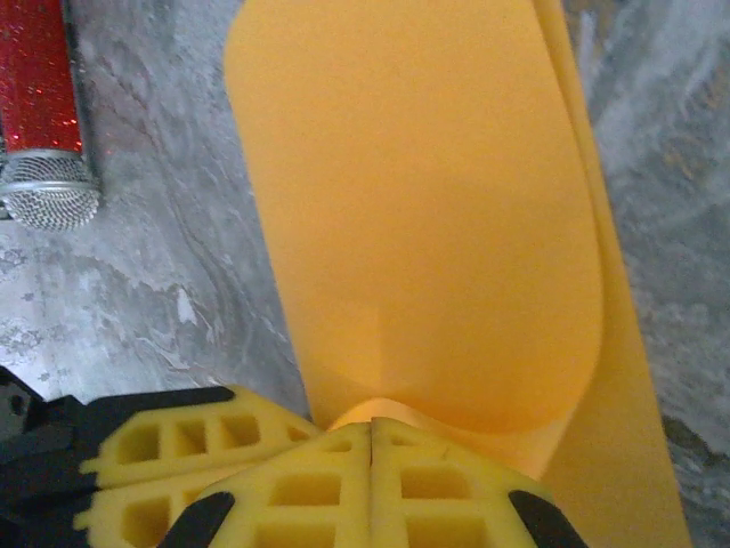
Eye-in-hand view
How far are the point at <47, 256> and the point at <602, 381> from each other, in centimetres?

~60.4cm

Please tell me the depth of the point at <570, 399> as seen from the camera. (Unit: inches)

~3.1in

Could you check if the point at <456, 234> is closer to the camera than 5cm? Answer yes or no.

no

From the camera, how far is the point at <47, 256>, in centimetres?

~51.4cm

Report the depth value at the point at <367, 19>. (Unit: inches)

~3.9in

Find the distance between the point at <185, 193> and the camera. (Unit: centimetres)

~19.0cm

